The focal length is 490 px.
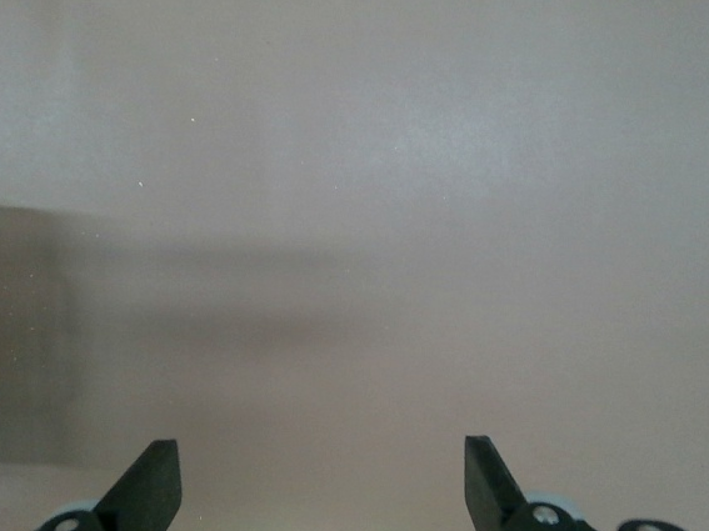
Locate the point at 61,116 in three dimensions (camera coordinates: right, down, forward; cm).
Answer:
(-36.0, -18.3, 59.1)

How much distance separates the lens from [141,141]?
23.38 inches

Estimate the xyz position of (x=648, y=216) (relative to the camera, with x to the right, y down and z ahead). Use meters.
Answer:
(0.362, -0.060, 0.593)

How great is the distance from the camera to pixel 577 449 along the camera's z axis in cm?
64.3

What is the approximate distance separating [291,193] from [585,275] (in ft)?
1.254

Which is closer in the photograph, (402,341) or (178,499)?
(178,499)

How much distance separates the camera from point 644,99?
1.874ft

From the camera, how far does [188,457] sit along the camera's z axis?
0.658m

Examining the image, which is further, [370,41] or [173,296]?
[173,296]

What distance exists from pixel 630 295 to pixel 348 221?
0.370 m

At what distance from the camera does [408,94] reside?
0.577m

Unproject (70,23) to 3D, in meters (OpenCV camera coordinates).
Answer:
(-0.339, -0.289, 0.574)

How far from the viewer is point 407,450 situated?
2.130ft

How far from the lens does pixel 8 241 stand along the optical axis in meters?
0.617

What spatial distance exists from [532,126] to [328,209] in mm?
265

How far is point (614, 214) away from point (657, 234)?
0.060m

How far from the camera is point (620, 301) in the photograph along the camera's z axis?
2.002 ft

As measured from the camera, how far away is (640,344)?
0.618 m

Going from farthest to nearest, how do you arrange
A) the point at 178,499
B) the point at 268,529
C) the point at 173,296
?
the point at 268,529 > the point at 173,296 > the point at 178,499

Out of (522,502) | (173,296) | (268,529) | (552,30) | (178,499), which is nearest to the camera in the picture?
(522,502)

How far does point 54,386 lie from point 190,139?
0.383 meters

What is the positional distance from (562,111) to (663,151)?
0.133 meters

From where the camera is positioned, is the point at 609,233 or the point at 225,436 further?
the point at 225,436
